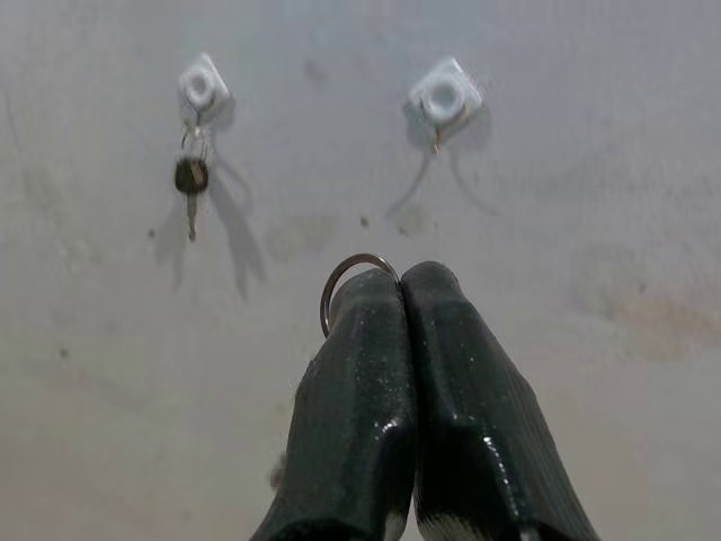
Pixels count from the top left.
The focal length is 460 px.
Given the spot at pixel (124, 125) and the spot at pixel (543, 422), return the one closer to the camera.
The spot at pixel (543, 422)
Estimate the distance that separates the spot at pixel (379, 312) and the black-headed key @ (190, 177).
~16.0 in
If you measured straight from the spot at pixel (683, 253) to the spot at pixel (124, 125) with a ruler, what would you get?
~20.6 in
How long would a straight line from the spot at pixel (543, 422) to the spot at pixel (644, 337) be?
~13.6 in
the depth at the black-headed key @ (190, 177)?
~17.1 in
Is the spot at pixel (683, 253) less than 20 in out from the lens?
Yes
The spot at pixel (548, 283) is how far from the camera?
~14.2 in
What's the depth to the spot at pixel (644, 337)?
~13.6 in
